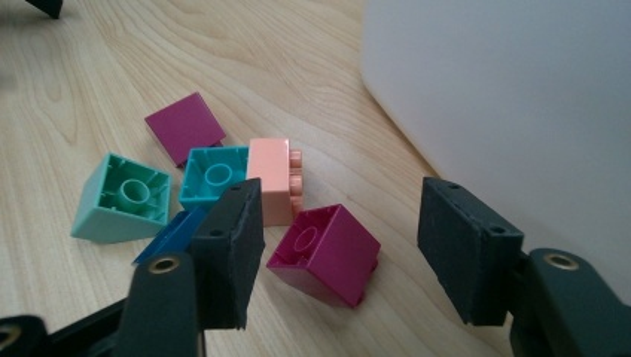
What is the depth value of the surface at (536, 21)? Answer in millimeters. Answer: roughly 90 millimeters
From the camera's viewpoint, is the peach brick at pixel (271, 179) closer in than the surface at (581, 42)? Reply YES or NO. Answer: NO
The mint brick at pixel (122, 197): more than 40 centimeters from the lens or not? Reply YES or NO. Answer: NO
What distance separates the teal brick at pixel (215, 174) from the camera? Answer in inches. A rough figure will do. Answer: roughly 6 inches
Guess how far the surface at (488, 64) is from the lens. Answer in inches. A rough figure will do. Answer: roughly 4 inches
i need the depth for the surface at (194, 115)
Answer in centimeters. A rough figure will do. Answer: roughly 17 centimeters
